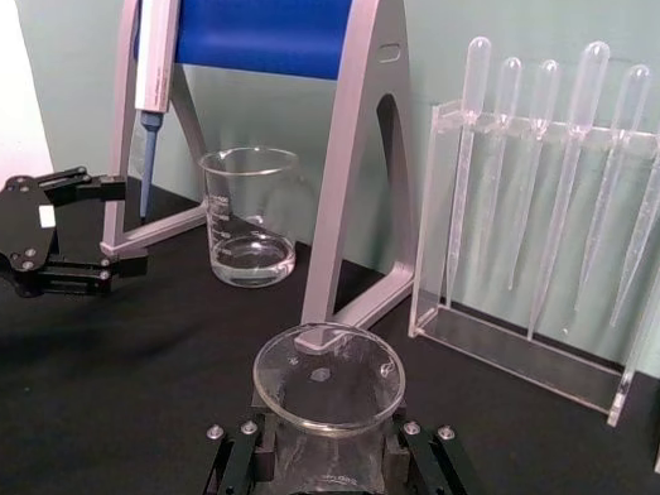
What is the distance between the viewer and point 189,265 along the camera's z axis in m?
0.509

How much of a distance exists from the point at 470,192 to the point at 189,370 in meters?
0.261

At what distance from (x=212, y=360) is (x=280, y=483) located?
0.815 ft

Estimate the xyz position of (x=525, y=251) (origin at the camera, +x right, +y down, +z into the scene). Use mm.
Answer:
(155, 3, 403)

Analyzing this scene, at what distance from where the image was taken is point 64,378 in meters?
0.356

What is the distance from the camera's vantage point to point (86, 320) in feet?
1.371

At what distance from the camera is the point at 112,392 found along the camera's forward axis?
13.63 inches

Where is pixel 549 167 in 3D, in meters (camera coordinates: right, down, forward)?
(0.159, -0.058, 0.366)

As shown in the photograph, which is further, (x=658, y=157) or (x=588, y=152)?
(x=588, y=152)

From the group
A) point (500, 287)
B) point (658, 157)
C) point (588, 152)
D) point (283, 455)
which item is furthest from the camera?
point (500, 287)

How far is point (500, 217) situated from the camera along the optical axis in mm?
405

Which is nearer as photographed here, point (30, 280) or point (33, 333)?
point (30, 280)

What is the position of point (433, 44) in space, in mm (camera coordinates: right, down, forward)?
(82, -161, 394)

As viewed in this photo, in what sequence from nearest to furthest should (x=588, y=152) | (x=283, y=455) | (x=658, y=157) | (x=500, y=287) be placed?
(x=283, y=455) → (x=658, y=157) → (x=588, y=152) → (x=500, y=287)

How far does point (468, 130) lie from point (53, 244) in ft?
0.911

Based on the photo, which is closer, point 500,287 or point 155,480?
point 155,480

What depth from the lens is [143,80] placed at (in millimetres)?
421

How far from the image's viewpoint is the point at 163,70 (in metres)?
0.421

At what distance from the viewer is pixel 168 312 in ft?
1.420

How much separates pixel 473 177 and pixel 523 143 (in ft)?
0.153

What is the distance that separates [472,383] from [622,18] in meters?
0.257

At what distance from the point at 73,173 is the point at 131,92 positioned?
0.160m

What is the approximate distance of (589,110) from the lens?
0.295 meters
